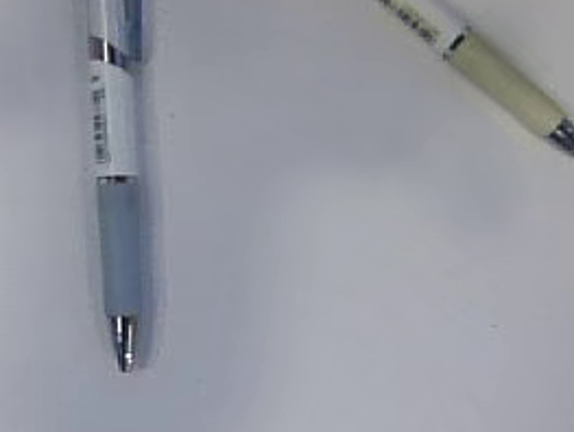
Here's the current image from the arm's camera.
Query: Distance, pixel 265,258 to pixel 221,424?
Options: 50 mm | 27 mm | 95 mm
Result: 50 mm
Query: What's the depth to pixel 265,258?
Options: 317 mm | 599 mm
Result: 317 mm
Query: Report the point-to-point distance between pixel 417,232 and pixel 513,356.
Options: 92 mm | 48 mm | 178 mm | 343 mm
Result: 48 mm
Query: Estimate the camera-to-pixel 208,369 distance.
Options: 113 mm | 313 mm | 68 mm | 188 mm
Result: 313 mm
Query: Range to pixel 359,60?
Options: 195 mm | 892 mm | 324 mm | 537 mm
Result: 324 mm
